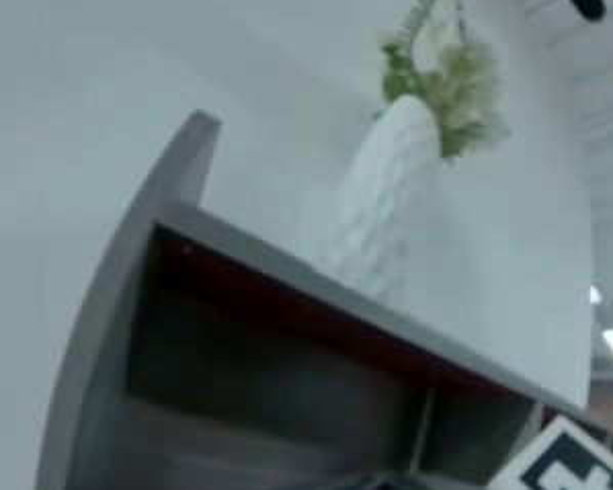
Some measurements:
[request] Is the shelf at (244, 392) farther from the camera than the vase at (390, 197)? (yes/no)
[reply] yes
[request] What's the range from the camera to the surface at (562, 109) (millimeters)? A rough figure will do. Number only.
[reply] 895
[request] Could you figure out which of the surface at (339, 85) and the surface at (247, 474) is farther away?
[reply] surface at (339, 85)
[request] How far is the surface at (525, 275) from where the picture was taken (millimeters)? A rough figure will do. Number only.
[reply] 468
[request] The surface at (238, 107) closer than the surface at (456, 265)? (yes/no)
[reply] yes
[request] How far off is the shelf at (244, 392) from the vase at (390, 197) (millimeters)? A rough figure will do. Number only.
[reply] 185
[request] Would the surface at (419, 275) be more than 730 mm from the camera in this shot? (yes/no)
[reply] no
